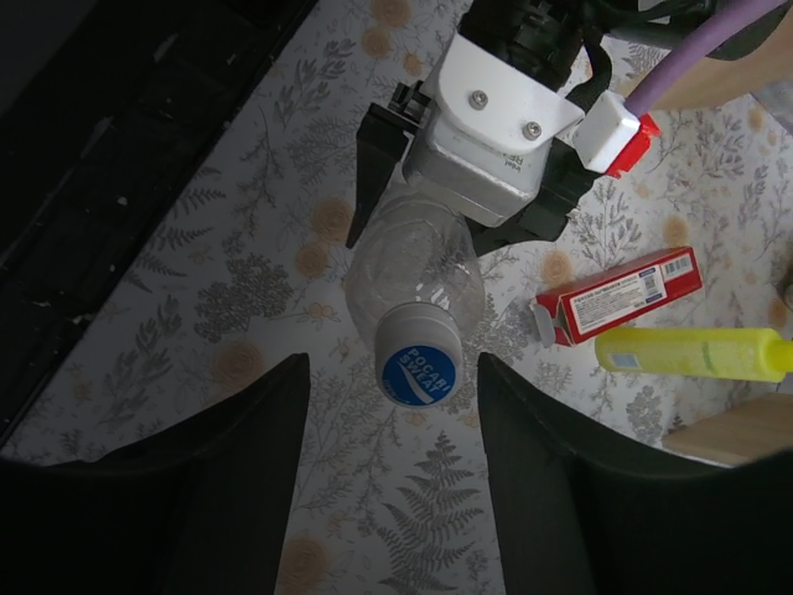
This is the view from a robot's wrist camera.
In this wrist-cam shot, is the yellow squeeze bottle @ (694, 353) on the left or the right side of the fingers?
Easy: right.
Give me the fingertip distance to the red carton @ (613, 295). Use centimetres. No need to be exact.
The red carton @ (613, 295) is 40 cm away.
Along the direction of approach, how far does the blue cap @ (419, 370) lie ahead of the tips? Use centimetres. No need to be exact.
1 cm ahead.
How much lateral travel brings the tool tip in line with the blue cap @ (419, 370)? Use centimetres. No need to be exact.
Looks like 1 cm to the right.
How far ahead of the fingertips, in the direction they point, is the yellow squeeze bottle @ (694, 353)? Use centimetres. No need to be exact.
Looks like 15 cm.
